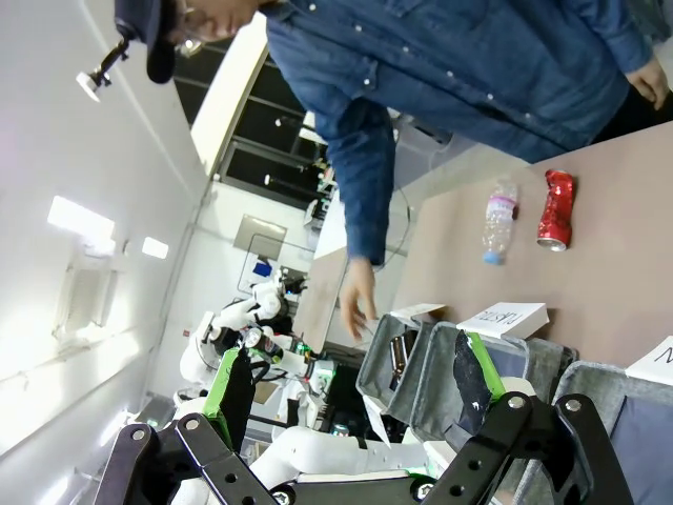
### I'm checking: the spot at column 270, row 185 further than 7 metres from the camera?
A) Yes B) No
B) No

### how far apart the spot at column 270, row 185 and the spot at column 654, row 265
A) 2.57 metres B) 5.06 metres C) 1.31 metres
B) 5.06 metres

### Estimate depth: the spot at column 654, row 265.
A) 0.37 metres B) 0.21 metres C) 0.12 metres D) 0.65 metres
A) 0.37 metres

